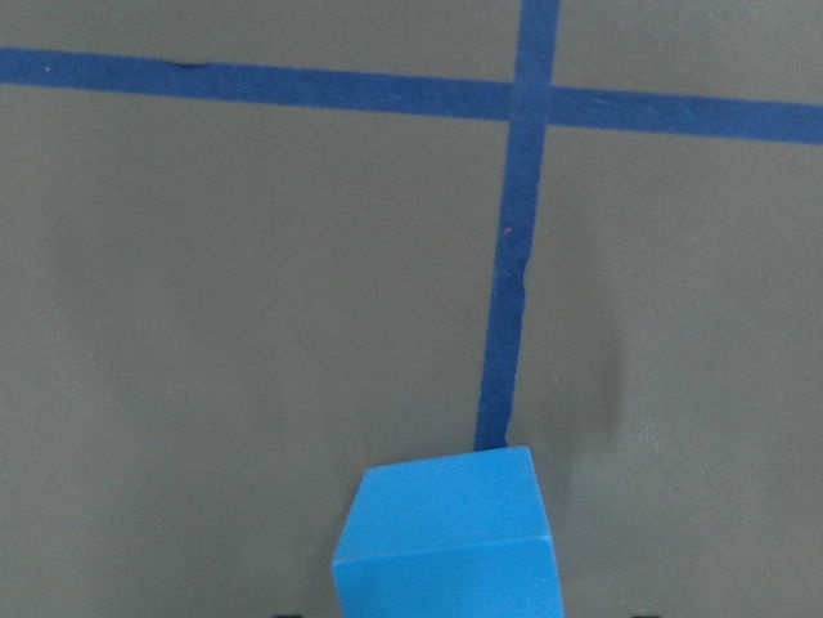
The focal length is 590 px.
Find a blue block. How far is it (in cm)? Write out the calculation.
Position in the image: (446, 537)
Edge pixels: (334, 559), (549, 530)
Apparent size = √((549 − 334)² + (559 − 530)²) = 217 px
Real size ≈ 4.7 cm
Distance = focal length × real size ÷ apparent size = 590 × 4.7 ÷ 217 = 12.8 cm
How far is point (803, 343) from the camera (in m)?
0.16
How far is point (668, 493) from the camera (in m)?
0.17
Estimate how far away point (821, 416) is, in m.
0.17
